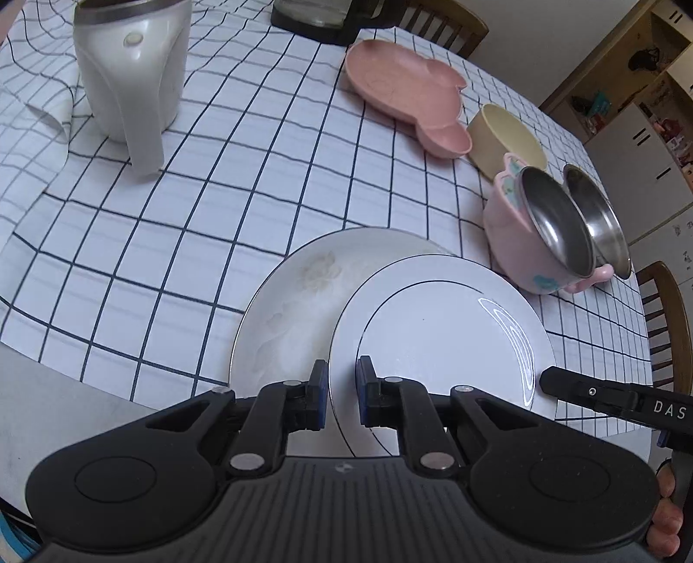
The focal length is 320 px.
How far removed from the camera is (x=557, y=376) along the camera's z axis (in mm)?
179

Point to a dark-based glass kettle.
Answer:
(320, 19)

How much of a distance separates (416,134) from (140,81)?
11.43 inches

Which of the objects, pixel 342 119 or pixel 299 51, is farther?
pixel 299 51

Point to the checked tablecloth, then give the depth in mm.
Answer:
(173, 242), 201 mm

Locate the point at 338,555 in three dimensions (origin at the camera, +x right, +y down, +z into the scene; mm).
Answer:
(-1, 39, 36)

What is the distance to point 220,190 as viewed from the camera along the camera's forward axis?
0.746ft

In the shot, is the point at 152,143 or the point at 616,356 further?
the point at 616,356

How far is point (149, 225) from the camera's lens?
0.652 feet

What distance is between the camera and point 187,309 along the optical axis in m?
0.19

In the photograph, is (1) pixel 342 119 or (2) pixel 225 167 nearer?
(2) pixel 225 167

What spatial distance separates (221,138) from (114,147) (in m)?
0.10

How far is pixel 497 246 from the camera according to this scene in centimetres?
27.4

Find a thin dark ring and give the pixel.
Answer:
[438,333]

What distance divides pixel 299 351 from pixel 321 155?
0.18 m

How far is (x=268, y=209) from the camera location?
0.23m

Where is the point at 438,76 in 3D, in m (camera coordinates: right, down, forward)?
(0.142, -0.317, 0.393)

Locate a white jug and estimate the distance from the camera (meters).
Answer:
(129,78), 0.128 meters

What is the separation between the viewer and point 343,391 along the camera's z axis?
15.1 centimetres

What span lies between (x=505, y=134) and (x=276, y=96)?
0.991 ft

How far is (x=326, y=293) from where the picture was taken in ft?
0.67
